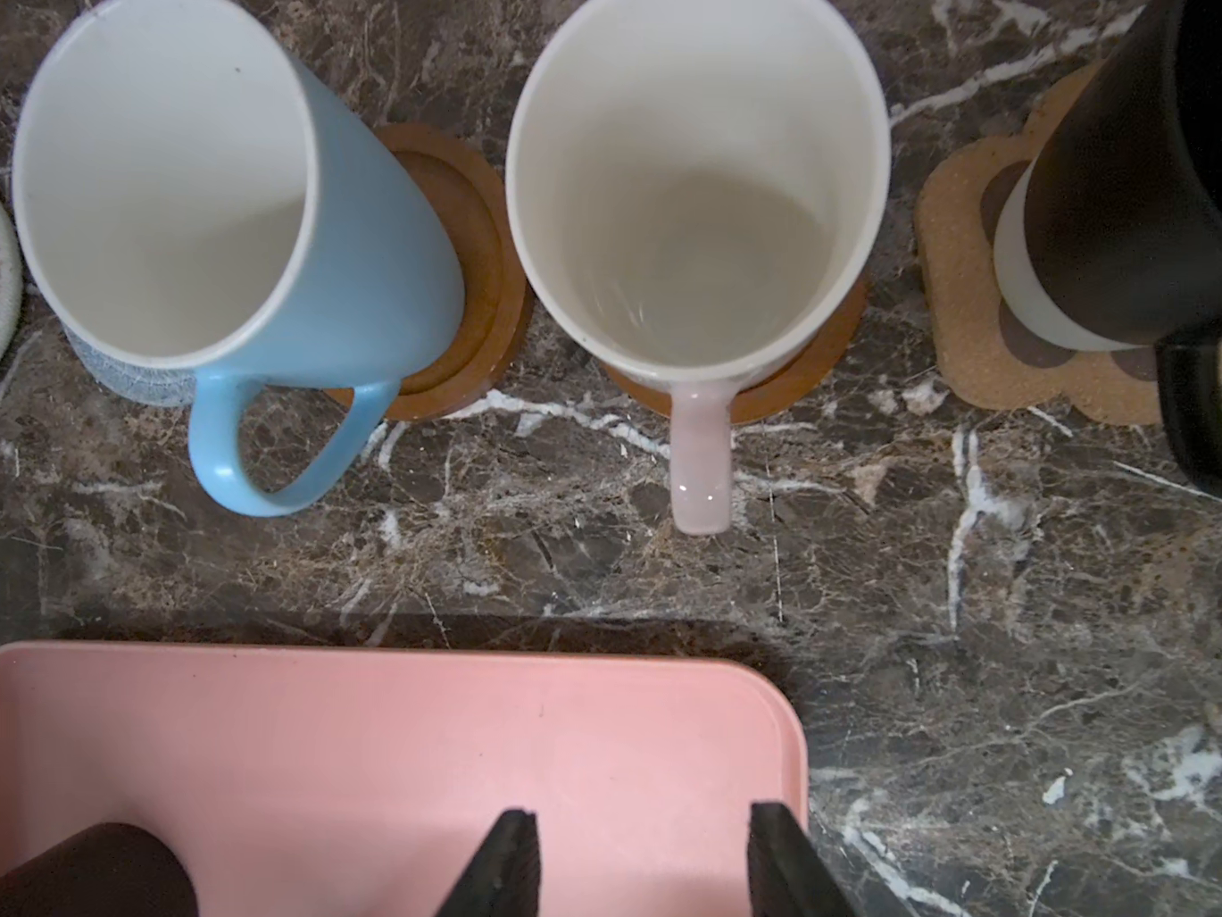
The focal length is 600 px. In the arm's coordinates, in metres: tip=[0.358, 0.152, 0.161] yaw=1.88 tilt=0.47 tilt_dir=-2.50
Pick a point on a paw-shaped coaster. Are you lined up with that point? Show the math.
Paw-shaped coaster: at (968, 272)
Going straight down, the gripper lands at: (700, 622)
Offset right in the picture: about 0.097 m
Offset up in the picture: about 0.124 m
Picture right, in the arm's axes = (cos(yaw), sin(yaw)) = (cos(1.88), sin(1.88)) = (-0.304, 0.953)
Picture up, in the arm's axes = (-sin(yaw), cos(yaw)) = (-0.953, -0.304)
Move = offset right * picture right + offset up * picture up = 0.097 * (-0.304, 0.953) + 0.124 * (-0.953, -0.304) = (-0.148, 0.055) m
Target = tip + move = (0.358, 0.152) + (-0.148, 0.055) = (0.210, 0.207) m
Distance to move = sqrt((-0.148)^2 + 0.055^2) = 0.158 m
Lined up (within 0.02 m)? 0.158 >= 0.02, so no
